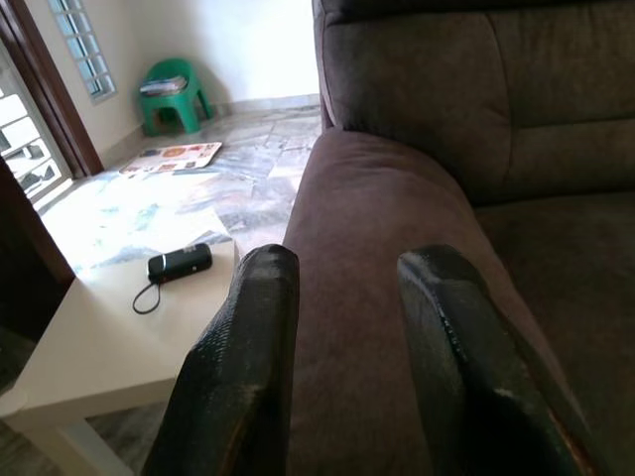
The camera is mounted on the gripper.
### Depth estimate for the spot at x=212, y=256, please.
843mm

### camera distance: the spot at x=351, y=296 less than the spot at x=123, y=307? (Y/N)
Y

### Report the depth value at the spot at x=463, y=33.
643mm

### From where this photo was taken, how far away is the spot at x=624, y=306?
459mm

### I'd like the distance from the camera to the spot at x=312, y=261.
395mm

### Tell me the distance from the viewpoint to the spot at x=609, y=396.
386mm

